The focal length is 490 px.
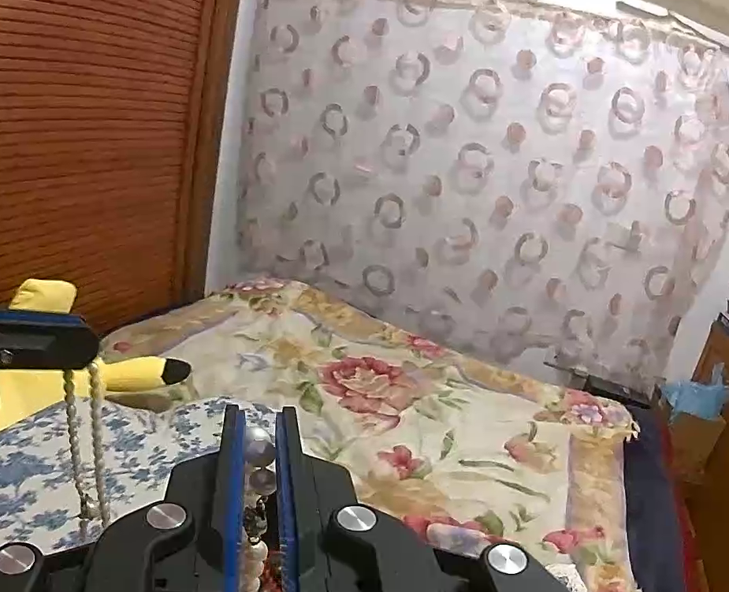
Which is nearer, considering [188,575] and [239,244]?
[188,575]

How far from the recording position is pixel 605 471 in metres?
1.04

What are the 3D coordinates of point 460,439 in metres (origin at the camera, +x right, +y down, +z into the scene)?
(0.233, 0.327, 1.084)

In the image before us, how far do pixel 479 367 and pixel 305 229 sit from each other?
3.926 ft

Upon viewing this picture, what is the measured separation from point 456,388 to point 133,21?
1248mm

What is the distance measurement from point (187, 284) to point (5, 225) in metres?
0.75

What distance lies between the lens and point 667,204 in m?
1.75

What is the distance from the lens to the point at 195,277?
1.62 metres

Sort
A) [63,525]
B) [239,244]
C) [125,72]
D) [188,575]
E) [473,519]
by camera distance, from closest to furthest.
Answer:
1. [188,575]
2. [63,525]
3. [473,519]
4. [125,72]
5. [239,244]

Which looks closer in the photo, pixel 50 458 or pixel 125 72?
pixel 50 458

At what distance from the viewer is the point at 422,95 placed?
1984mm

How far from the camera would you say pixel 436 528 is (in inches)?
29.61

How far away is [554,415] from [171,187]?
124.5 cm

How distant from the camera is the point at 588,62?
173.1 cm

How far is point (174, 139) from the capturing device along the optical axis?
1.22 m

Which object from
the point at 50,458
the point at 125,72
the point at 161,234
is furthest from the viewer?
the point at 161,234

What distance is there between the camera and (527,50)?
5.902ft

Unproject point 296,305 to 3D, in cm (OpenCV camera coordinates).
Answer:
(-20.8, 2.9, 148.2)

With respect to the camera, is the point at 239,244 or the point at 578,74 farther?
the point at 239,244

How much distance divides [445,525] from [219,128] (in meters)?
1.95

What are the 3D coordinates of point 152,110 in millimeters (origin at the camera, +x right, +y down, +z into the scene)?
(-526, -485, 1099)

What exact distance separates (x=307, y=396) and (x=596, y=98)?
5.515 feet

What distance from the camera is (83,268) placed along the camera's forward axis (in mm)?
1020
